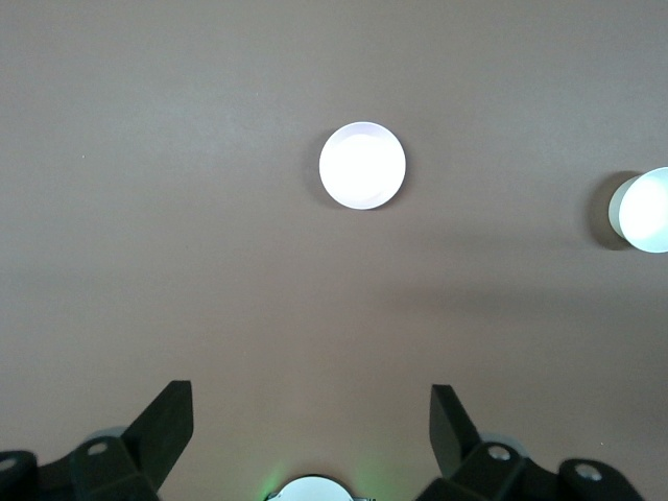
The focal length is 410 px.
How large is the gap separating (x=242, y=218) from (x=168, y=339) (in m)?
0.245

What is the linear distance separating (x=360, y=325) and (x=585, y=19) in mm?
544

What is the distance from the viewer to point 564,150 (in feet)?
1.931

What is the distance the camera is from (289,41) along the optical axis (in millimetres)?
577

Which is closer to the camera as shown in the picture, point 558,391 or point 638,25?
point 638,25

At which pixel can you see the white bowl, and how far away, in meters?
(645, 209), 0.589 meters

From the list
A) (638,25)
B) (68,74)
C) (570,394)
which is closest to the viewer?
(638,25)

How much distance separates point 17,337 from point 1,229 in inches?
7.38

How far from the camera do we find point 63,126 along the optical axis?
61.5 centimetres

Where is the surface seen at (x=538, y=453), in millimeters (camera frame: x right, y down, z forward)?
(342, 338, 683)

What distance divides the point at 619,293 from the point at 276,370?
56.1 cm

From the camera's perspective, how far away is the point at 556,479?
0.102 m

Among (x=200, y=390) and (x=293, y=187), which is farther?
(x=200, y=390)

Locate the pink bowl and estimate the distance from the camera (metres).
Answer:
(363, 167), 0.606 metres

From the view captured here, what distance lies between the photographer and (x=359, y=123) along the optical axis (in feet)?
1.860

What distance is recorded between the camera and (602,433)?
670 millimetres

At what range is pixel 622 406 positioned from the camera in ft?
2.166

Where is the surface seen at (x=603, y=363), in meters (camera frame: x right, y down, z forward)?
(0.431, 0.176, 0.648)

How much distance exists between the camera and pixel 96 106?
607mm
